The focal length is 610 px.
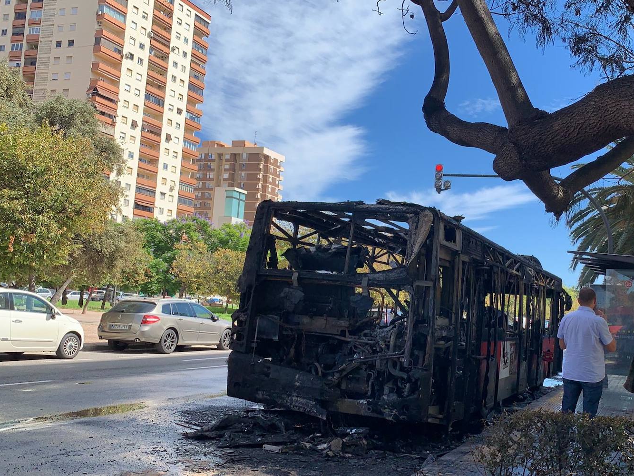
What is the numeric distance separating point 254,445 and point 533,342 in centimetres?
842

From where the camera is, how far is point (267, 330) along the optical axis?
788cm

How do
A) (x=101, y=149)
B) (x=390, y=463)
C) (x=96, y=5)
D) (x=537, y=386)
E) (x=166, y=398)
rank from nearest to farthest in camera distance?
(x=390, y=463)
(x=166, y=398)
(x=537, y=386)
(x=101, y=149)
(x=96, y=5)

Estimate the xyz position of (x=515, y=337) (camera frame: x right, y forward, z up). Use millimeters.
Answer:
(3620, 11123, -1806)

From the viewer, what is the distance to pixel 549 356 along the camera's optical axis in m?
13.7

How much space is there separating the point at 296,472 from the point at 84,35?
76787 millimetres

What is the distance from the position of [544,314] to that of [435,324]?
25.9 ft

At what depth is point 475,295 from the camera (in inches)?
342

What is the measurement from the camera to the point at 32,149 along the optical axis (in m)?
16.3

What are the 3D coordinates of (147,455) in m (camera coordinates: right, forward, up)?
(-1.67, 6.01, -2.14)

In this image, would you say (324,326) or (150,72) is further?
(150,72)

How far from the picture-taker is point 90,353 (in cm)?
1686

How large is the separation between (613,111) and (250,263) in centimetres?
469

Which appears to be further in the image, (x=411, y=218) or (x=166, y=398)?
(x=166, y=398)

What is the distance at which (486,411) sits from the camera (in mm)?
9225

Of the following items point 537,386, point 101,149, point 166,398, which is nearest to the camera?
point 166,398

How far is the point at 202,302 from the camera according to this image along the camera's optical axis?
76255mm

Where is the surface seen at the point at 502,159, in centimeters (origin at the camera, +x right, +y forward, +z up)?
(197, 648, 83)

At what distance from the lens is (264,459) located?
20.0ft

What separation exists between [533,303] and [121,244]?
59.7 ft

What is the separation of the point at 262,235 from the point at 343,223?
1.18m

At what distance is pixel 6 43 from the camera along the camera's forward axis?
257 feet

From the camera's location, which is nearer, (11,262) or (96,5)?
(11,262)
